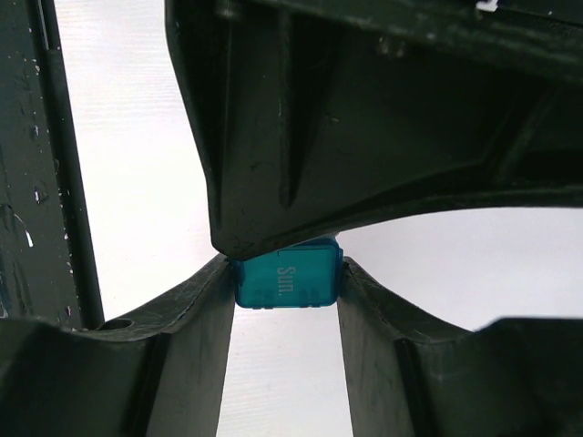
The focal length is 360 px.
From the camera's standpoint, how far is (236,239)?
10.8 cm

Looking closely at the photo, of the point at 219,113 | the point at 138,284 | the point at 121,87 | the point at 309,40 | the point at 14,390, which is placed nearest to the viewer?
the point at 14,390

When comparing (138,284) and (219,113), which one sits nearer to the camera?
(219,113)

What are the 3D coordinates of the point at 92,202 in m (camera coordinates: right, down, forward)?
(-0.171, -0.013, 0.302)

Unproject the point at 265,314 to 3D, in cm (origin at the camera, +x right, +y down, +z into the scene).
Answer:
(-2.6, 9.0, 33.4)

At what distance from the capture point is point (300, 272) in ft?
0.412

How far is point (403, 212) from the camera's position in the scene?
7.1 cm

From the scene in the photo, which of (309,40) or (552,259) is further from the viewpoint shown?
(552,259)

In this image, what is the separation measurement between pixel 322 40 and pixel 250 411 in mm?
363

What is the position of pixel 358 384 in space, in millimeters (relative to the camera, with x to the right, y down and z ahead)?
(17, 44, 93)

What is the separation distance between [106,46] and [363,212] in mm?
298

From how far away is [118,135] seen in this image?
0.971 ft

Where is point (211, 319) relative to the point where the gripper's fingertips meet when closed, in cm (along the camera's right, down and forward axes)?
(-2.1, 1.1, -4.7)

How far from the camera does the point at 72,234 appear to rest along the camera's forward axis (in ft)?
1.003

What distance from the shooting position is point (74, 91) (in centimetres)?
28.7

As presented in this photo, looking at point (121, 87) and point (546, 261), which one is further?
point (546, 261)

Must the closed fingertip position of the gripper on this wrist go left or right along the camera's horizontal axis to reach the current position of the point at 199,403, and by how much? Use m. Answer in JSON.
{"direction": "left", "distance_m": 0.021}

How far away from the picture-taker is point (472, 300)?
356 millimetres

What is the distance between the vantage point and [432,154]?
0.216ft

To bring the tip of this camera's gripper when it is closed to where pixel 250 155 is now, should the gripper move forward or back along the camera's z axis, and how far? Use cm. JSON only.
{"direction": "back", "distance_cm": 6.2}

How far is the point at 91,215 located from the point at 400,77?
1.014 ft

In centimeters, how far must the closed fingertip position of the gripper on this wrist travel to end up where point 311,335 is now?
21.6

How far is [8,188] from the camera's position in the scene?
29.2 centimetres

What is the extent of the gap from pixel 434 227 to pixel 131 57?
1.002ft

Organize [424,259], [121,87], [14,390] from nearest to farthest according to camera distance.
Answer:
[14,390] → [121,87] → [424,259]

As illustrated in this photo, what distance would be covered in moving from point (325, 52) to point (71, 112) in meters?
0.298

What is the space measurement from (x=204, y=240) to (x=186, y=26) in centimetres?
26.4
